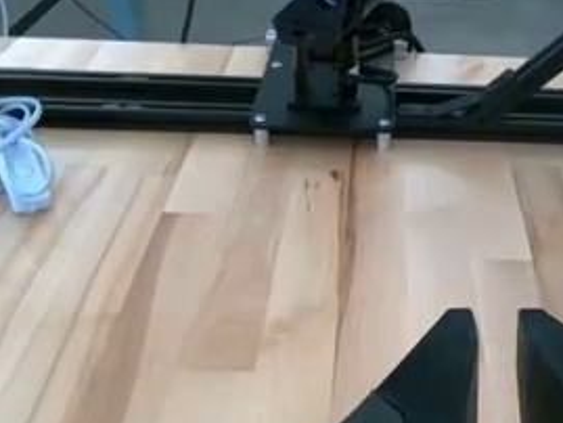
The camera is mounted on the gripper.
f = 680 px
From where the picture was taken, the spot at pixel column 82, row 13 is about 275.5 centimetres away.
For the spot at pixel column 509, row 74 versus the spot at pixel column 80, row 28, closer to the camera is the spot at pixel column 509, row 74.
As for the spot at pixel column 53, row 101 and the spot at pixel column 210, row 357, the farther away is the spot at pixel column 53, row 101.
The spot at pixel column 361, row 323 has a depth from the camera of 43.7 centimetres.
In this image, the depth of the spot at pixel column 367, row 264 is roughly 48.3 centimetres.
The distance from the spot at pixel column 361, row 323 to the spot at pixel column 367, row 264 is 5.8 centimetres.
